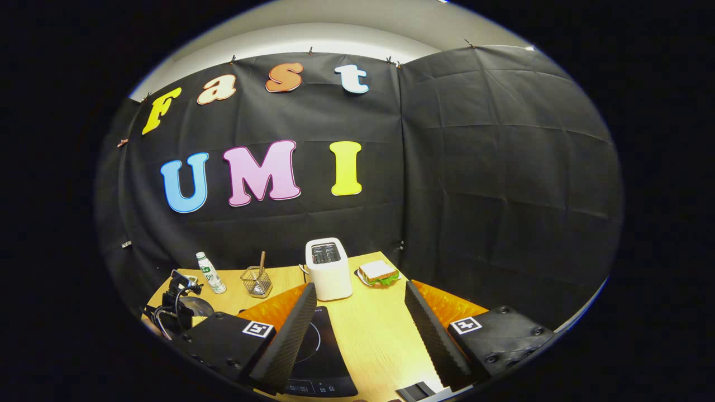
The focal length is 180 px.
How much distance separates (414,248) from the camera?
3.622 feet

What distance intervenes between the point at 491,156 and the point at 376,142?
26.21 inches

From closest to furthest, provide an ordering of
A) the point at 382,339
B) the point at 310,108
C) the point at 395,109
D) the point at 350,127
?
the point at 382,339
the point at 310,108
the point at 350,127
the point at 395,109

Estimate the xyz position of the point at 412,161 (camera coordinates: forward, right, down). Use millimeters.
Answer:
(1045, 334, -311)

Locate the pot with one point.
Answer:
[196, 307]

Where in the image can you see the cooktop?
[327, 363]

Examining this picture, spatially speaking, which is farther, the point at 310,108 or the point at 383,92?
the point at 383,92

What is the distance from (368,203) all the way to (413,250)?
0.464 metres

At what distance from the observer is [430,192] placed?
37.86 inches

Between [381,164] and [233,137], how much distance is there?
0.870 meters

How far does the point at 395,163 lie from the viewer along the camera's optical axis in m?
1.100

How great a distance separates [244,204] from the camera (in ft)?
2.562

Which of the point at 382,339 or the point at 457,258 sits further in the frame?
the point at 457,258

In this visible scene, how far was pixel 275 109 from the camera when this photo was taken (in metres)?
0.761

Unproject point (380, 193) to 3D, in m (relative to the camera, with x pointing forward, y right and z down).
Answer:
(1.082, 0.132, -0.082)

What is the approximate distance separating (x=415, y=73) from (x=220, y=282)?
5.744 feet

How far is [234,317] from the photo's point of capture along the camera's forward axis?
0.064 metres

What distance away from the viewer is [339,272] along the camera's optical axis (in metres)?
0.493

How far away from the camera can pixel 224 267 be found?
76.7cm
